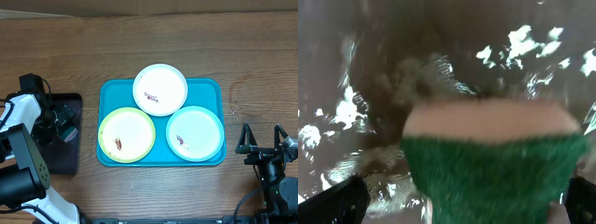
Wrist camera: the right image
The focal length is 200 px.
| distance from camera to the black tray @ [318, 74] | 7.7 centimeters |
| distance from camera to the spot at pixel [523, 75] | 7.1 centimeters |
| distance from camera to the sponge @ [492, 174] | 6.7 centimeters |
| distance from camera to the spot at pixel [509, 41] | 6.7 centimeters |
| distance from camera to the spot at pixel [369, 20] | 6.8 centimeters |
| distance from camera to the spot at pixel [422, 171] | 7.4 centimeters |
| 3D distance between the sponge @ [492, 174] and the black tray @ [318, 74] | 7.1 centimeters |
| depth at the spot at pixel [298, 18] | 7.0 centimeters |
